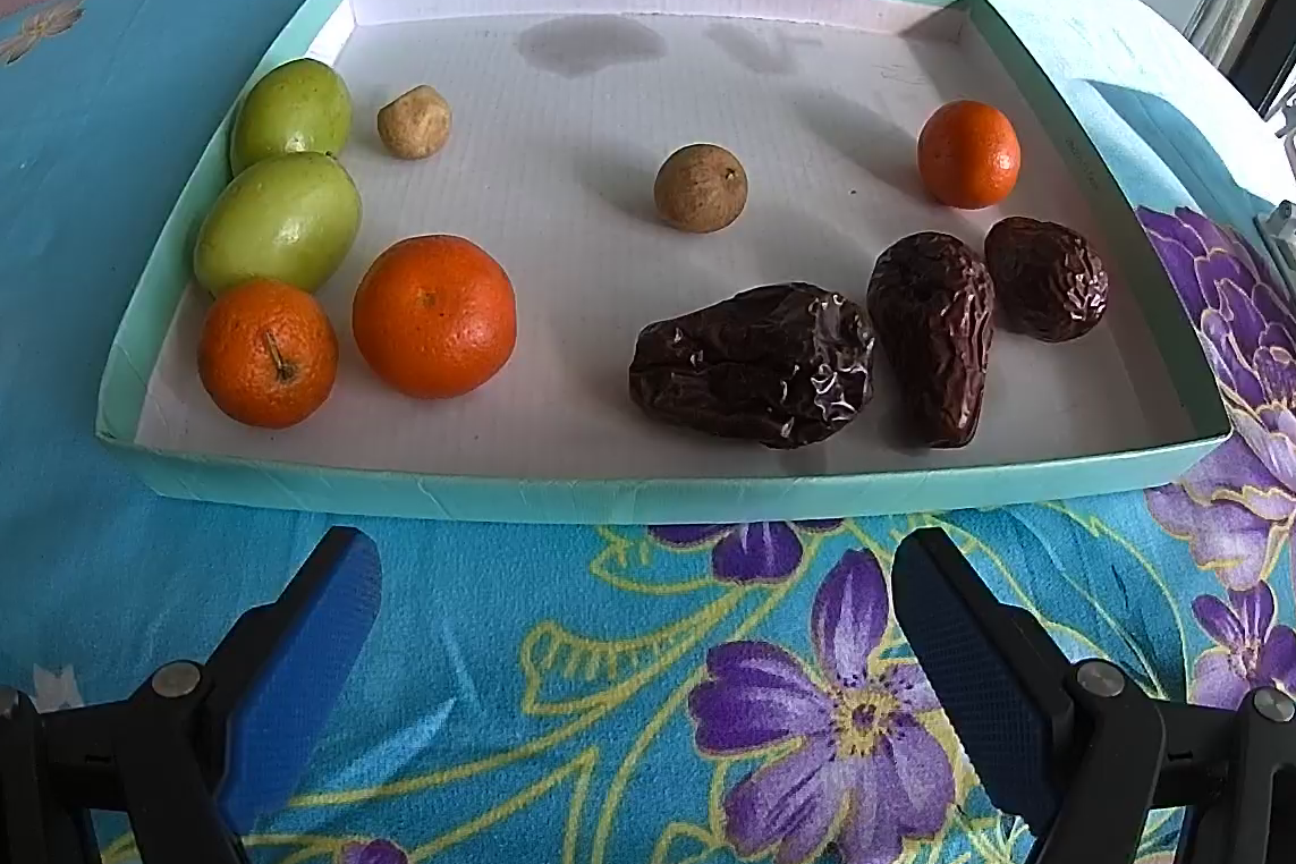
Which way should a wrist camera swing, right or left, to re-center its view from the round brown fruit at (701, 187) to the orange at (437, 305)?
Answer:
left
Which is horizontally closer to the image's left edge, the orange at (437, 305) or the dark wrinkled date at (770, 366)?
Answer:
the orange
